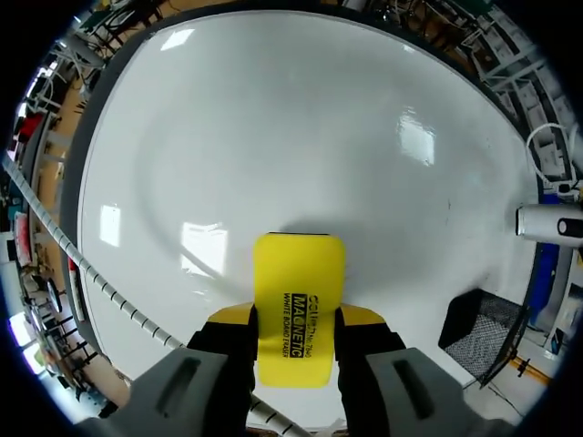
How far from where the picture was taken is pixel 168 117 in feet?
0.445

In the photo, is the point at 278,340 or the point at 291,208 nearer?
the point at 278,340

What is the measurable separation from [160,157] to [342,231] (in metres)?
0.174

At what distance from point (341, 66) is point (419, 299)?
0.244 metres

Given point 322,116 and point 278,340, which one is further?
point 322,116

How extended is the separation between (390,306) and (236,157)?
18.4cm

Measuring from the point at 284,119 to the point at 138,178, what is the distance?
151mm

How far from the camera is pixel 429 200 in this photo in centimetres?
14.7

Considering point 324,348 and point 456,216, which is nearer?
point 324,348

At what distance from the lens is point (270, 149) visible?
14.1cm

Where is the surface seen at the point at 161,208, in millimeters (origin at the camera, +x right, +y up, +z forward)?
(-118, 12, 138)

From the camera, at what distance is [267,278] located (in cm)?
9.5

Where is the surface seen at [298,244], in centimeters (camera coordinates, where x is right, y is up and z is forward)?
(0.1, -1.1, 9.7)

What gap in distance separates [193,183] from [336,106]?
13.7cm

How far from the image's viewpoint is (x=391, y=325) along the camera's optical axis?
14.9 centimetres

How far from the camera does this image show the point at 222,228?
141 millimetres

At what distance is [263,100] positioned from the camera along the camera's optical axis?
0.139 metres

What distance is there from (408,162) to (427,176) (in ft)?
0.082

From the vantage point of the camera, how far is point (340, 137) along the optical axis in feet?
0.467

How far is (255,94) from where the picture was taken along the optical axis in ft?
0.455

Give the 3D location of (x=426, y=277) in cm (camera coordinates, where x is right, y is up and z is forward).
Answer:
(12.6, -5.2, 14.9)
